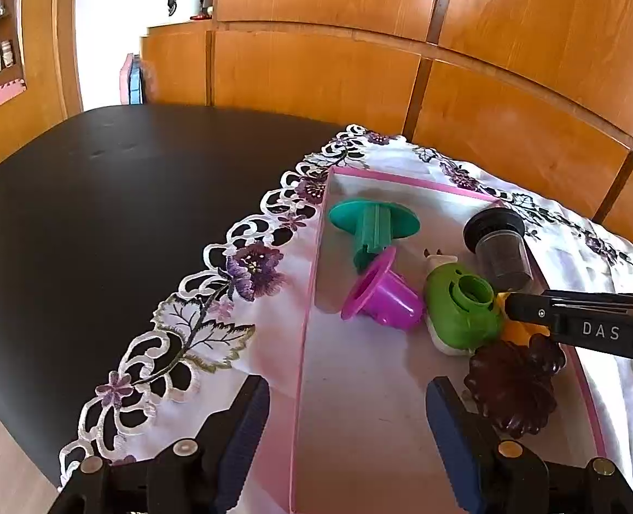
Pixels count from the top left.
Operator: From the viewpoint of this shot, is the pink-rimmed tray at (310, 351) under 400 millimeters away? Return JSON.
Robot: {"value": true}
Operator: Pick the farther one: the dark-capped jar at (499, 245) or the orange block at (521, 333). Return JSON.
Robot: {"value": "dark-capped jar"}
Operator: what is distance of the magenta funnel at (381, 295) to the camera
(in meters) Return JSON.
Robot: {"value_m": 0.197}
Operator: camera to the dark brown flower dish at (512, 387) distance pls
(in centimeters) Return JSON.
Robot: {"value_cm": 15.0}
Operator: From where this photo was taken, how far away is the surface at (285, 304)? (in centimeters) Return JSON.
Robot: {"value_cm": 23.2}
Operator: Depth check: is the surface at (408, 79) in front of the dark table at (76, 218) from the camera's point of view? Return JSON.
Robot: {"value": false}
